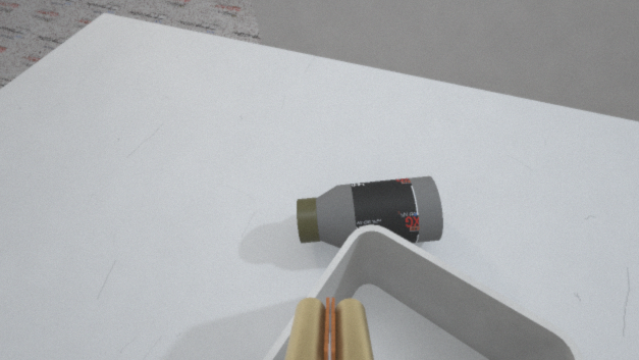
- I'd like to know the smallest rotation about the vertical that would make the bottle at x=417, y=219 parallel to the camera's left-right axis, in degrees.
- 3°
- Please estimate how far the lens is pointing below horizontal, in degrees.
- 56°
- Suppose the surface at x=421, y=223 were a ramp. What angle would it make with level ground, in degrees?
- 52°
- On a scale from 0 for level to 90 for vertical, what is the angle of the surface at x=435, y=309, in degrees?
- 90°
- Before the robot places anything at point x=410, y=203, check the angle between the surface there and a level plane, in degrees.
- 16°
